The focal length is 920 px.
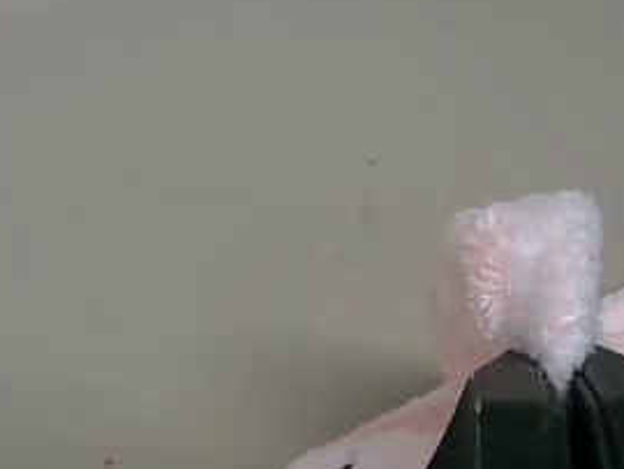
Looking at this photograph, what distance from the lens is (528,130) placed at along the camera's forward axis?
352mm

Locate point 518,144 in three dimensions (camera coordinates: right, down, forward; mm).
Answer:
(78, -34, 343)

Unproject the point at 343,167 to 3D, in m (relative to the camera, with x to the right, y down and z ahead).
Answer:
(0.012, -0.023, 0.325)

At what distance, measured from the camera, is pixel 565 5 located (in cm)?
45.3

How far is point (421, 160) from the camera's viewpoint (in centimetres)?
33.1

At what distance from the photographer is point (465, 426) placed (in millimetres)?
74

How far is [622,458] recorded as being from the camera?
67mm

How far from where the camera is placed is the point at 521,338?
0.091m

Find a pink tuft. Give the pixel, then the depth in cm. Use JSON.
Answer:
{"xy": [530, 271], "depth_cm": 9.6}

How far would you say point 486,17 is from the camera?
427mm

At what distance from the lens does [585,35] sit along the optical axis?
1.407 ft
